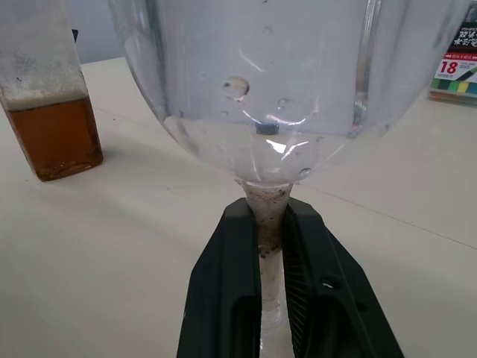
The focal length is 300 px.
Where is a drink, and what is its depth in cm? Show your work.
Location: (57, 134)
Edges: (48, 105), (63, 176)
Apparent span = sqrt((63 - 48)^2 + (176 - 105)^2) = 73 px
Physical span ≈ 6.2 cm
Distance from the camera = focal length * physical span / apparent span = 300 * 6.2 / 73 = 25.5 cm
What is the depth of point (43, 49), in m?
0.215
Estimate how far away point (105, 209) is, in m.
0.226
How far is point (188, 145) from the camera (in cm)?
7.7
